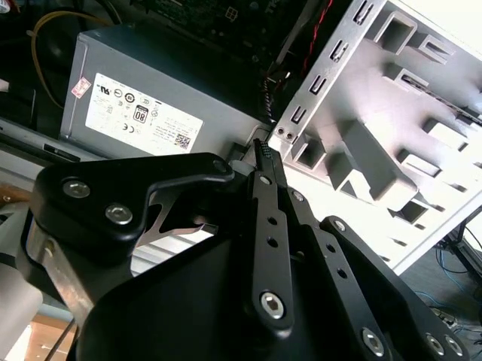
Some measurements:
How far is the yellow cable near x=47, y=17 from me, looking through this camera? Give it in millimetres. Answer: 274 millimeters
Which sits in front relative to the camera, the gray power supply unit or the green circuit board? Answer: The gray power supply unit
